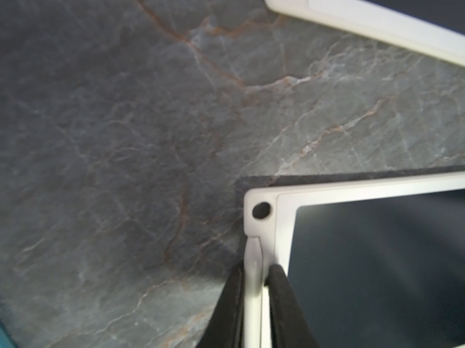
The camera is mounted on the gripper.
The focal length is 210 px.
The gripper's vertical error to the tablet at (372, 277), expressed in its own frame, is 0.5 inches down.
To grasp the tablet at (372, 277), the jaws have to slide right.
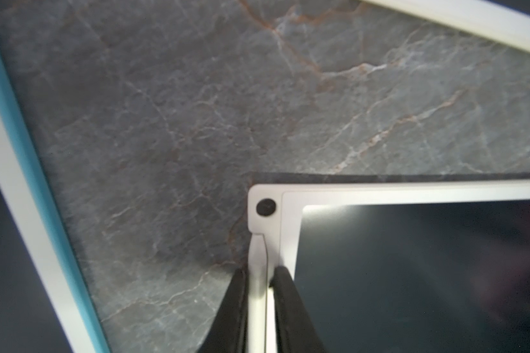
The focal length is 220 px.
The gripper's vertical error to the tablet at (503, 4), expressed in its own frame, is 3.9 inches up.
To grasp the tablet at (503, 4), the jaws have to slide right.
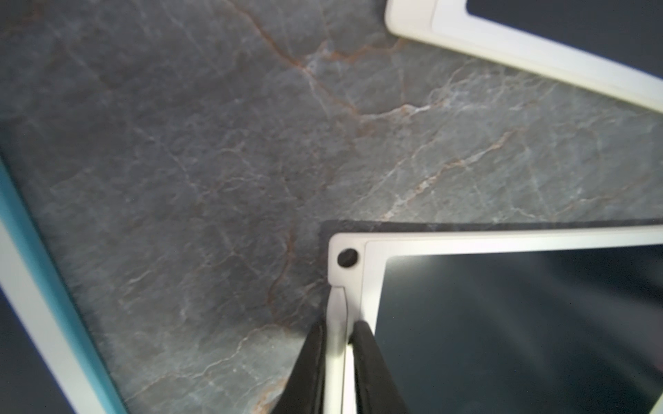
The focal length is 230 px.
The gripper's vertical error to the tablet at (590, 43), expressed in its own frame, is 3.8 inches up.
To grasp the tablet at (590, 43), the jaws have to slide right.
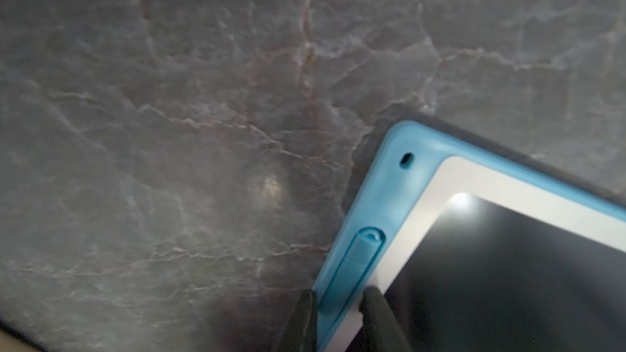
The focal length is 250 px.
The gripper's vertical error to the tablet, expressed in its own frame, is 0.4 inches up.
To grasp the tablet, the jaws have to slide right.
